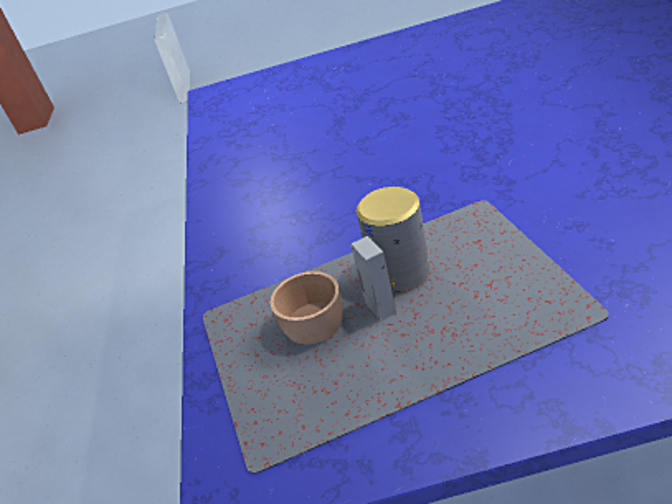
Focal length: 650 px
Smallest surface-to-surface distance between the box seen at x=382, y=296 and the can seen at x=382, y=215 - 7 mm
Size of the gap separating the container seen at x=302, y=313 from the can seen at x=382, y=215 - 50 mm
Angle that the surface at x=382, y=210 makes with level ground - 0°
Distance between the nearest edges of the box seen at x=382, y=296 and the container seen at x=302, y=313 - 26 mm
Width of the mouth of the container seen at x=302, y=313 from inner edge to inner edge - 74 mm
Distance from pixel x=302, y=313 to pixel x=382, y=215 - 162 mm
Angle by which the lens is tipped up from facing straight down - 53°
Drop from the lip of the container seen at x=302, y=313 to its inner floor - 43 mm
